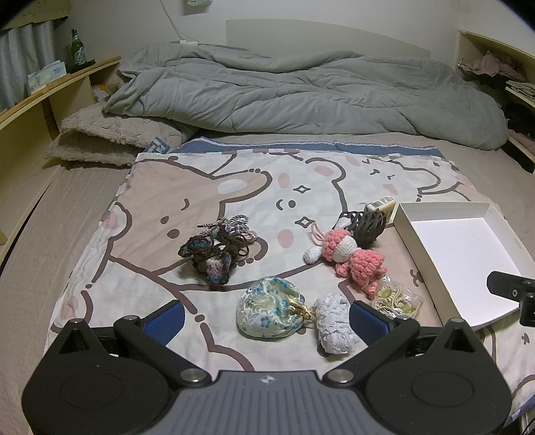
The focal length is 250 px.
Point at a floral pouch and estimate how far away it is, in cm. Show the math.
Position in the image: (268, 310)
Edges: (265, 339), (277, 277)
Size in pixels = √((277 - 265)² + (339 - 277)²) = 63 px
Physical size ≈ 8.5 cm
Depth = focal length · physical size / size in pixels = 250 · 8.5 / 63 = 33.7 cm
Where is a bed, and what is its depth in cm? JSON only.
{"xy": [84, 207], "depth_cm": 50.6}
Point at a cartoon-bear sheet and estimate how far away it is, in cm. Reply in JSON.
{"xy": [207, 187], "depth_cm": 53.7}
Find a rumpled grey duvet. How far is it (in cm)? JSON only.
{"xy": [301, 90], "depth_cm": 77.8}
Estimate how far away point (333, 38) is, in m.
0.900
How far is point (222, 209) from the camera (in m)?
0.490
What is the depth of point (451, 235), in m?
0.431
